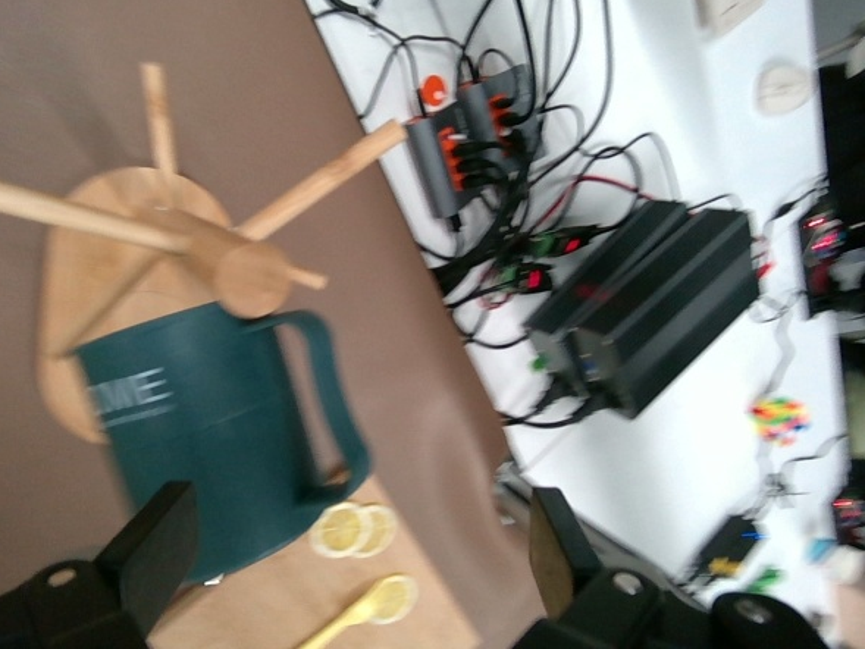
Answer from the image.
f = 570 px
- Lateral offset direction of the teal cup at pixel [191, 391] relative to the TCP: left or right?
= left
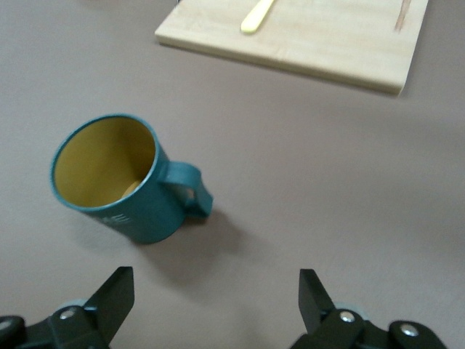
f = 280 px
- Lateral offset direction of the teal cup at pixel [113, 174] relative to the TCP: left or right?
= left
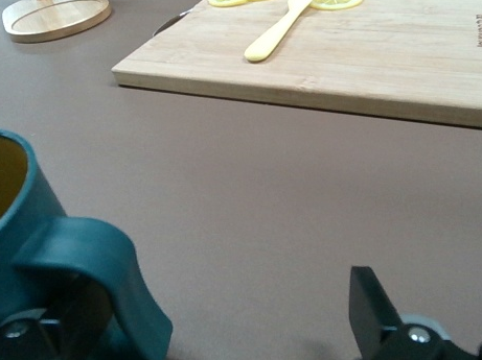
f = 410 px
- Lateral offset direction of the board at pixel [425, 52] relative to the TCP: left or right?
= right
